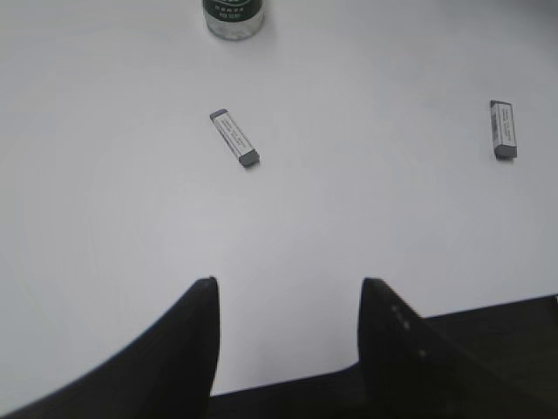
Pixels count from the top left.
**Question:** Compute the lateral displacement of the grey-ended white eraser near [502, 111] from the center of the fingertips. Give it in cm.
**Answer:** 19.8 centimeters right

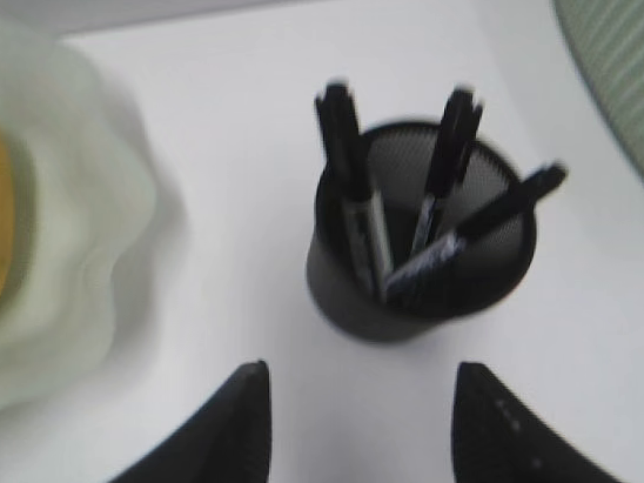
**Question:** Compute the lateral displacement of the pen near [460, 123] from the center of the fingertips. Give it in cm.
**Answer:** 3.6 centimeters right

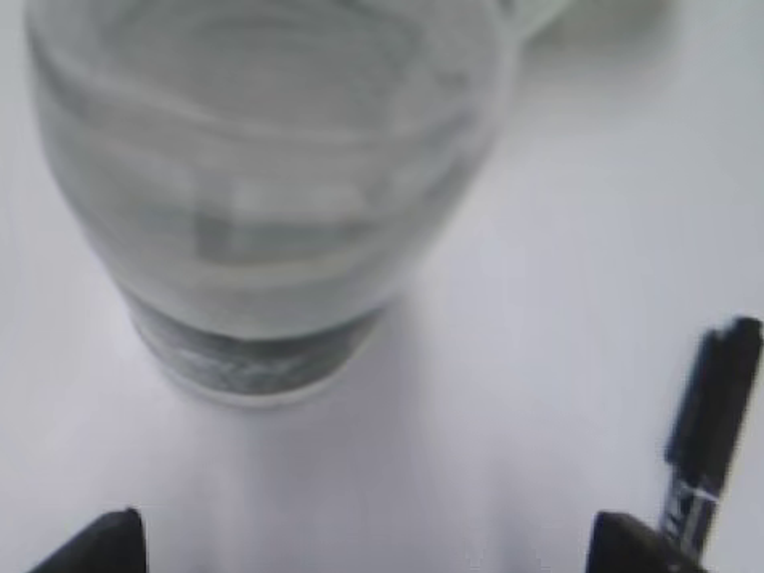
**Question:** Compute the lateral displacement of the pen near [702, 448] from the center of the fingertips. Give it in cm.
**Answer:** 8.2 centimeters right

